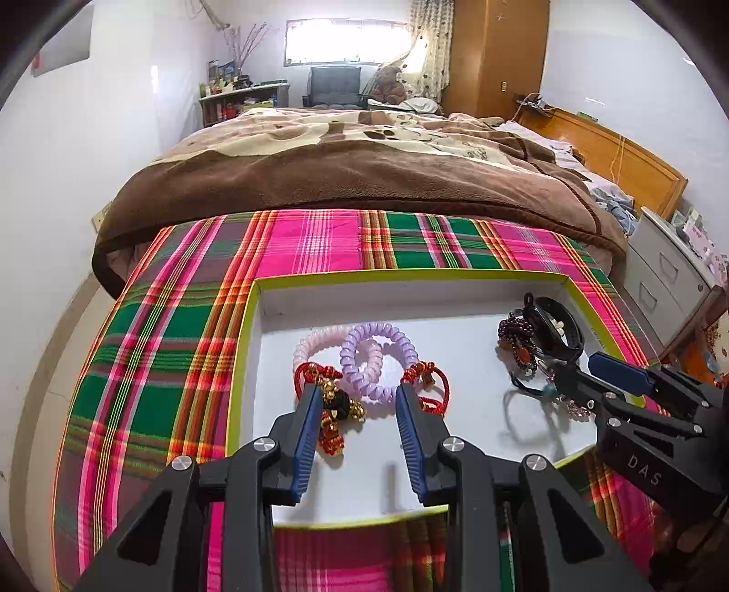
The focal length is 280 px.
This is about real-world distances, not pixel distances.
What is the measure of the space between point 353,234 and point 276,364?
0.17 metres

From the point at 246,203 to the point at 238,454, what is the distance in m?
0.58

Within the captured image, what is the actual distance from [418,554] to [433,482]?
0.08 m

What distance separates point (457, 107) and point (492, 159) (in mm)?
1544

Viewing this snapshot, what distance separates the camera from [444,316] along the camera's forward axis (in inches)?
8.24

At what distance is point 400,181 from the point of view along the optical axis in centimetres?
58.4

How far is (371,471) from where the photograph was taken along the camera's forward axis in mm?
133

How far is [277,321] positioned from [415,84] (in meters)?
2.84

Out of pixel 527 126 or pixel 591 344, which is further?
pixel 527 126

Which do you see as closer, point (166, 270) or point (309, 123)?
point (166, 270)

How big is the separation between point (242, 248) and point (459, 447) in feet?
0.86

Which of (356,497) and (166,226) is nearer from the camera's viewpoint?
(356,497)

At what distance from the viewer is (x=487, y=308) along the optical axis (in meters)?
0.22

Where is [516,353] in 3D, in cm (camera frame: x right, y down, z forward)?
(11.0, 2.5, 17.6)

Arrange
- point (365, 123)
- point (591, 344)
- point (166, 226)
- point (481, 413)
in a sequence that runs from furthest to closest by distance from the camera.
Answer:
point (365, 123) → point (166, 226) → point (591, 344) → point (481, 413)

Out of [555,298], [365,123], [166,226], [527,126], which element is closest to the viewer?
[555,298]

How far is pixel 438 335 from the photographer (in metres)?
0.20

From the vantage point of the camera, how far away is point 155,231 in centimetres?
50.8

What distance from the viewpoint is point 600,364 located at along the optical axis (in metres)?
0.15

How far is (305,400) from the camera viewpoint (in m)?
0.10

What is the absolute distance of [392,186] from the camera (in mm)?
578

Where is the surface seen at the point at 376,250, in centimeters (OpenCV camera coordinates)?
(1.5, -6.5, 26.4)

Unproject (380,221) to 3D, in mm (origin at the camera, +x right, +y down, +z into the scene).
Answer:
(22, -109, 302)
